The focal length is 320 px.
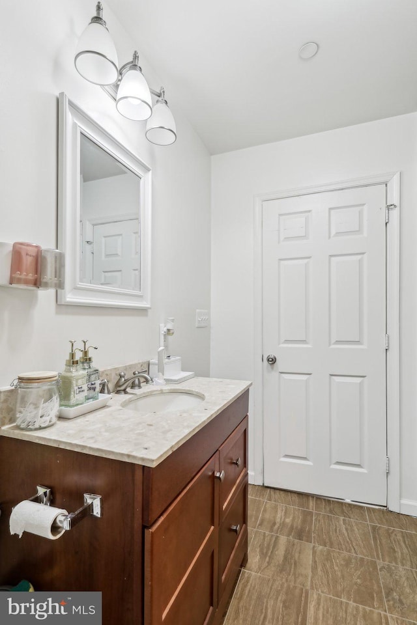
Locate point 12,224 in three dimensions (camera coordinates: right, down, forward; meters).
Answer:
(-0.57, -0.26, 0.93)

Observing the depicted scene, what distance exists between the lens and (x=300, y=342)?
87.3 inches

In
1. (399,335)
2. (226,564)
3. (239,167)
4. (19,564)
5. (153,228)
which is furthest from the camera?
(239,167)

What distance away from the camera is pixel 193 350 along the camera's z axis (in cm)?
216

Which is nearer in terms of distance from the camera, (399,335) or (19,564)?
(19,564)

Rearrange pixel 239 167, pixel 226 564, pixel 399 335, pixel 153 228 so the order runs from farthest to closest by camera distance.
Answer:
pixel 239 167 > pixel 399 335 > pixel 153 228 > pixel 226 564

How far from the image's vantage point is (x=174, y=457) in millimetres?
794

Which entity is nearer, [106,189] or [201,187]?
[106,189]

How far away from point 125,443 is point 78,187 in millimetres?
907

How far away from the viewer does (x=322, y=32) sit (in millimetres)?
1461

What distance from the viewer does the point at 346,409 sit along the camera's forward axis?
210 cm

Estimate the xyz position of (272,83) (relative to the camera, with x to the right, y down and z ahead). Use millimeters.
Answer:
(355, -1283, 1779)

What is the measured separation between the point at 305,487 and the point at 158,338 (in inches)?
58.1

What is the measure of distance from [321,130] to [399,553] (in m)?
2.54

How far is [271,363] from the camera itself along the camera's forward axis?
2283 mm

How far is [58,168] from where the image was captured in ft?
3.55

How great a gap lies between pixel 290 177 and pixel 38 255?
1.91m

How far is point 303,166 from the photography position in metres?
2.24

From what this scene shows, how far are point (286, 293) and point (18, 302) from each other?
173 cm

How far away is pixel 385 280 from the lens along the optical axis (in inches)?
79.8

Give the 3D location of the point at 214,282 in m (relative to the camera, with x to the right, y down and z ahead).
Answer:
(0.04, -0.24, 2.49)

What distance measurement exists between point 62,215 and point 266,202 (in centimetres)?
162

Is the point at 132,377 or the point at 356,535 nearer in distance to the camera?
the point at 132,377
